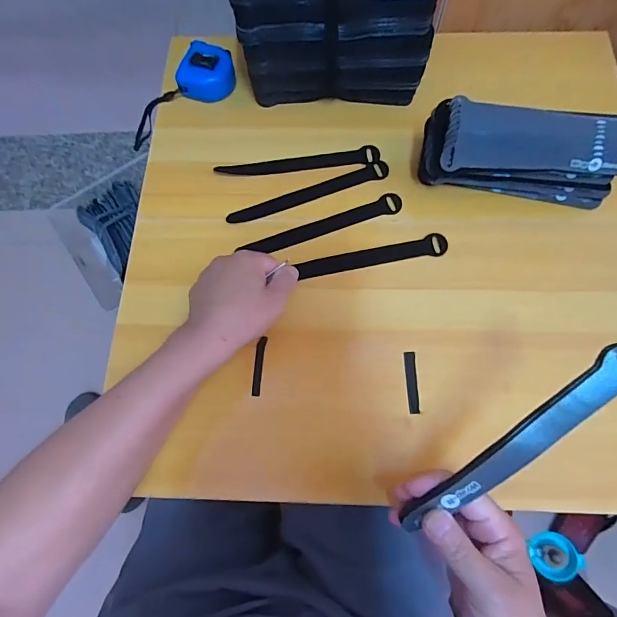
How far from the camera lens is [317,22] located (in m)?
0.433

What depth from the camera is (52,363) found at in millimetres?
1185

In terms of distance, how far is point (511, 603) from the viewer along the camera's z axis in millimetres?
283

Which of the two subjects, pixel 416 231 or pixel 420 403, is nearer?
pixel 420 403

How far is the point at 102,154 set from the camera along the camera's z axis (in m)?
1.137

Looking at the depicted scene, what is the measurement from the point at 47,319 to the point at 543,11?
50.81 inches

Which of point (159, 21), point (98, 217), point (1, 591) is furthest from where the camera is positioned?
point (159, 21)

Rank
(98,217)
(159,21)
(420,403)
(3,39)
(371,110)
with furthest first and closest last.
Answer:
(159,21)
(3,39)
(98,217)
(371,110)
(420,403)

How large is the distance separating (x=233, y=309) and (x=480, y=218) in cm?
30.8

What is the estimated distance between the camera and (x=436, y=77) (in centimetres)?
52.2

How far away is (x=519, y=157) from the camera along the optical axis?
435mm

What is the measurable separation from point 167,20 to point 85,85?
54.9cm

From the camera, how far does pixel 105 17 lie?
6.804 ft

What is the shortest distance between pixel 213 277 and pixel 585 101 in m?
0.501

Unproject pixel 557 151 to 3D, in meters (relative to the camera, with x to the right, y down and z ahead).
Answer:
(0.257, -0.161, 0.431)

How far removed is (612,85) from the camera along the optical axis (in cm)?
52.0

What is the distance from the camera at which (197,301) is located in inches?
15.51

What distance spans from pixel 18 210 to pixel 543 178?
1.185m

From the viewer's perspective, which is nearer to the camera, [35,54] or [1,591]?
[1,591]

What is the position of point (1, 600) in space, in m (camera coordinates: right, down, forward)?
(-0.180, 0.171, 0.245)

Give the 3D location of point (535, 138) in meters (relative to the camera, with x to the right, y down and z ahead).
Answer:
(0.235, -0.175, 0.432)

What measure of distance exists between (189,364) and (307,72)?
1.182ft

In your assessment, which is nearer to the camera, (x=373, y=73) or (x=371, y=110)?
(x=373, y=73)
